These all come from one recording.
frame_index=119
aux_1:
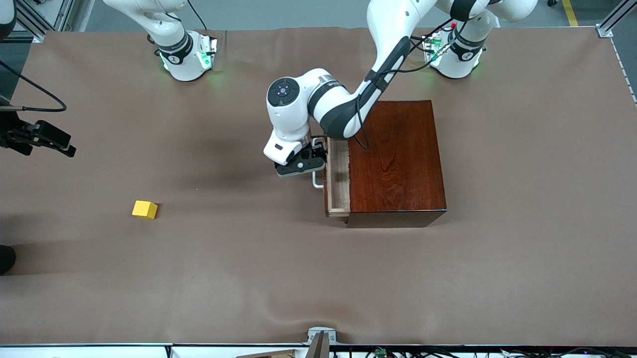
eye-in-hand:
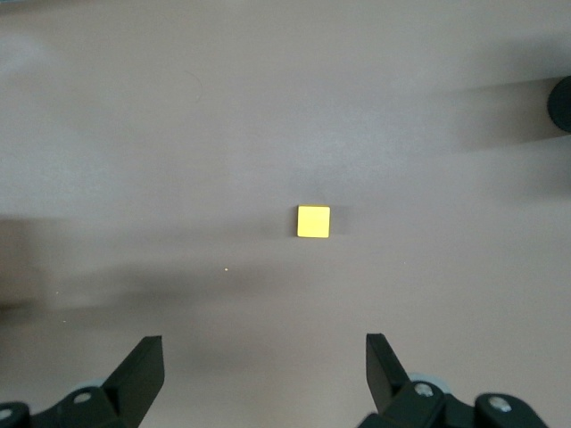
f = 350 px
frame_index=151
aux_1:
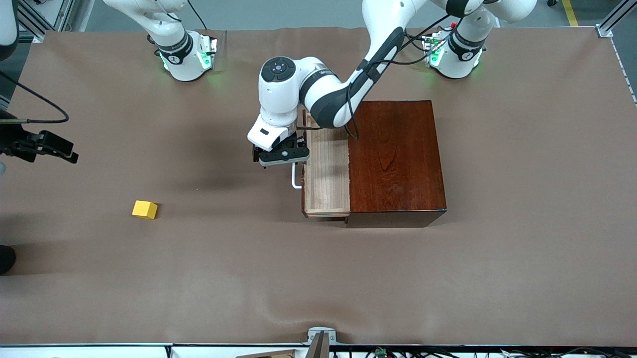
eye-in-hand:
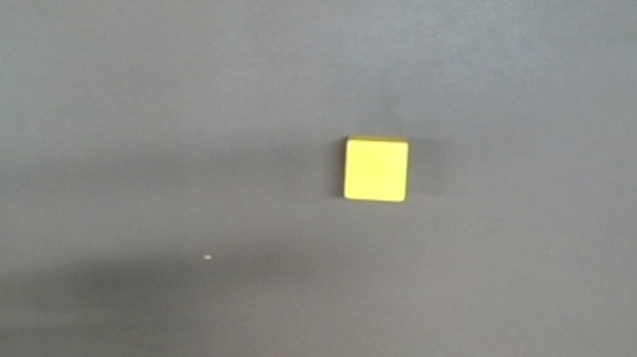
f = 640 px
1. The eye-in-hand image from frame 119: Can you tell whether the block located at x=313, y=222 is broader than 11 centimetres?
no
